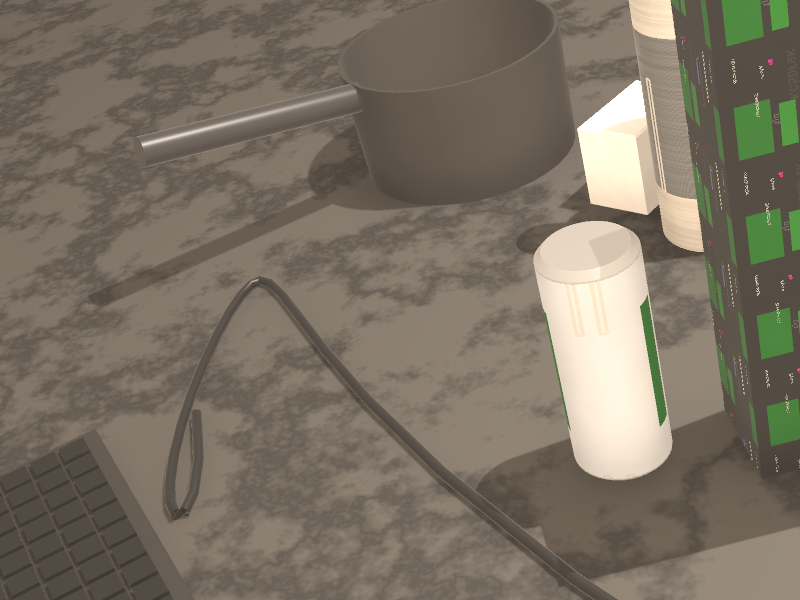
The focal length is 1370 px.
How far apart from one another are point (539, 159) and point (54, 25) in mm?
797

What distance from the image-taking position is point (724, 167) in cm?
60.3

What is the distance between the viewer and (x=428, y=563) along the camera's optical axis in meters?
0.705

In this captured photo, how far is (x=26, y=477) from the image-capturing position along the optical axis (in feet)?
2.693

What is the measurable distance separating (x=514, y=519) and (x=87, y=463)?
0.879 feet

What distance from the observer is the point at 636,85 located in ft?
3.169

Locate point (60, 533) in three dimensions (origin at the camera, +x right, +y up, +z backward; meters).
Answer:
(-0.192, -0.132, -0.773)

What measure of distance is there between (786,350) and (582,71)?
1.780 feet

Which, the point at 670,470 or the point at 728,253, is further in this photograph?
the point at 670,470

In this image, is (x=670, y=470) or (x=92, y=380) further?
(x=92, y=380)

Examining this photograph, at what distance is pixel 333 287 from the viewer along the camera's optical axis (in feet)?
3.133

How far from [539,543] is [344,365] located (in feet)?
0.717

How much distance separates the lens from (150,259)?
105.3 centimetres

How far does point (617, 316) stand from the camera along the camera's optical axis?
66.2cm

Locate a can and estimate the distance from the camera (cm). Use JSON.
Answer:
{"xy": [604, 348], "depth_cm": 67.1}

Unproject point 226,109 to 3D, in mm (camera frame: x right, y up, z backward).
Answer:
(-160, 176, -1263)

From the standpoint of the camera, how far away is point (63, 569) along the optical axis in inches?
29.20
